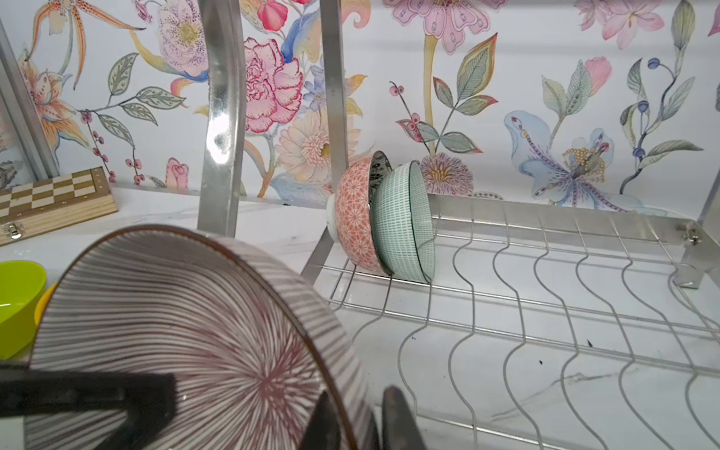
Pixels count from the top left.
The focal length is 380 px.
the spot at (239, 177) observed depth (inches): 8.7
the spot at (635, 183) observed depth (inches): 20.1
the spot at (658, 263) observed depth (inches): 15.2
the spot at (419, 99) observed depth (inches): 20.5
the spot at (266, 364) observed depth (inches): 5.3
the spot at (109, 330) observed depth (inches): 5.0
